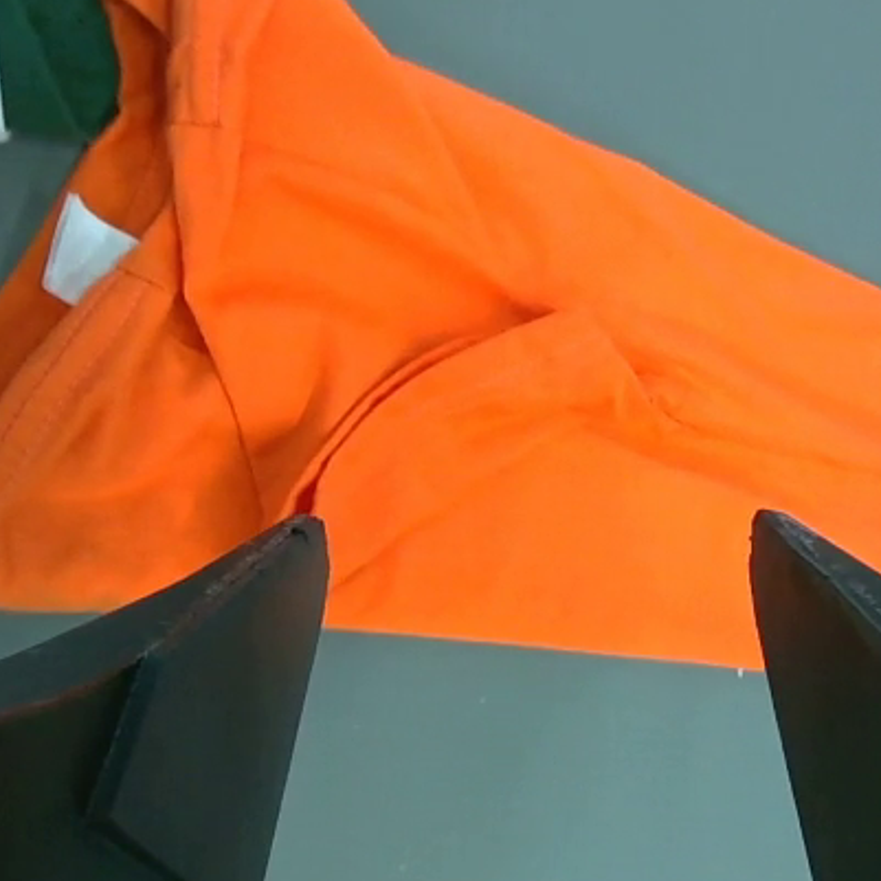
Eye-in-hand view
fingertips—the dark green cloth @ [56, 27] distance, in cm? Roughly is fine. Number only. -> 19
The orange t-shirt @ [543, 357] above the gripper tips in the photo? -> yes
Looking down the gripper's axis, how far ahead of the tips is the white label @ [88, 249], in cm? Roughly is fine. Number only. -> 10
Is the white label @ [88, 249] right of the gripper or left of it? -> left
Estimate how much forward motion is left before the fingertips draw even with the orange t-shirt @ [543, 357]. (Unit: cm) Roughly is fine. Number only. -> 13
